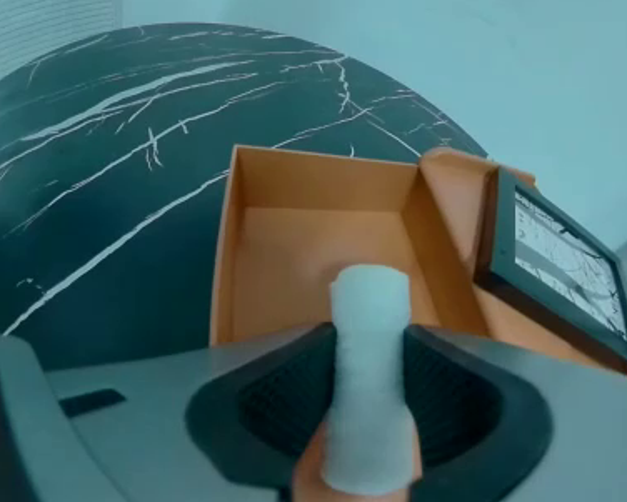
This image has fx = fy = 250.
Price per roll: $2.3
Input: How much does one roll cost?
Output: One roll costs $2.3.
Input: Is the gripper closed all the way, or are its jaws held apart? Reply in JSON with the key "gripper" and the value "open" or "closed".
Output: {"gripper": "open"}
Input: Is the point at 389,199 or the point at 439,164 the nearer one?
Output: the point at 439,164
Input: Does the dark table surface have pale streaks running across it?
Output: Yes, it has pale veins.
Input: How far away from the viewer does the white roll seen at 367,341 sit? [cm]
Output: 10.5 centimetres
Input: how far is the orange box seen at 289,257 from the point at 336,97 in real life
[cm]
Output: 27.4 centimetres
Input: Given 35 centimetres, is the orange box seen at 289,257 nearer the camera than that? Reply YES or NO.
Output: YES
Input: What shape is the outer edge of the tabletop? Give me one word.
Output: Round
